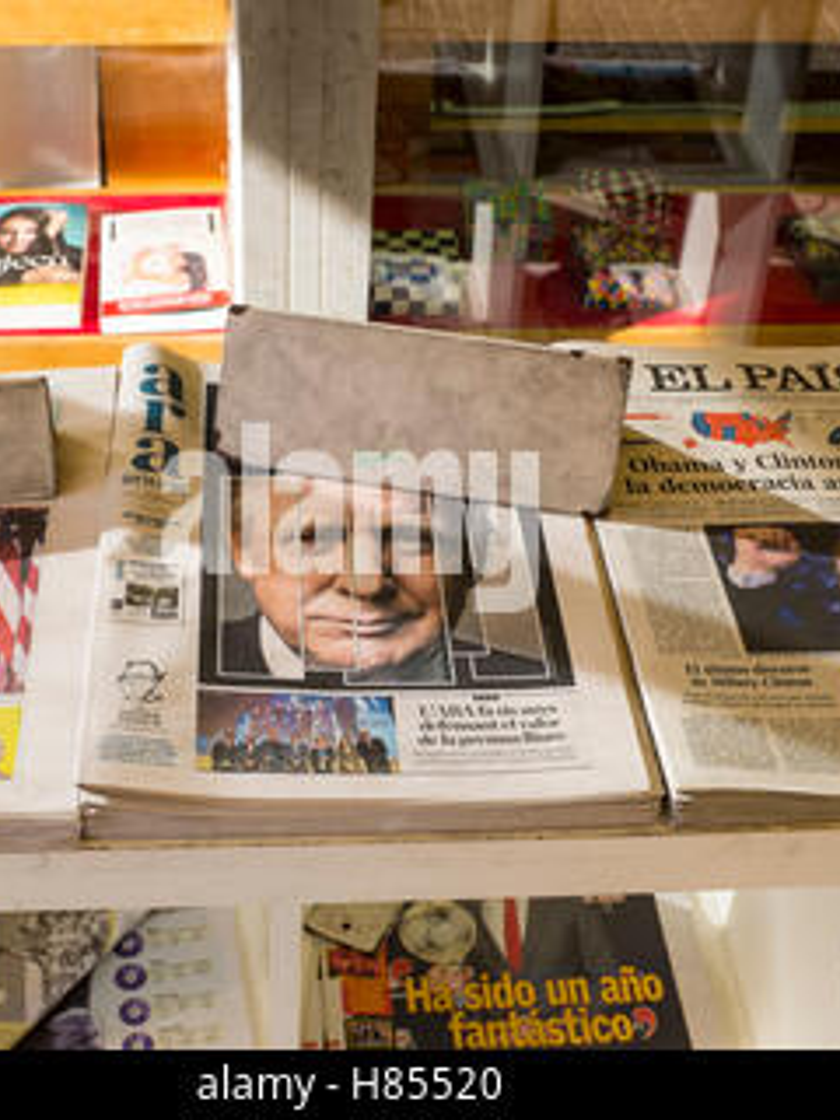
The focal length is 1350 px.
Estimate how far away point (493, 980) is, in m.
1.158
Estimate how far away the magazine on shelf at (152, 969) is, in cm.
114.2
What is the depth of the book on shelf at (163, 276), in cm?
132.4
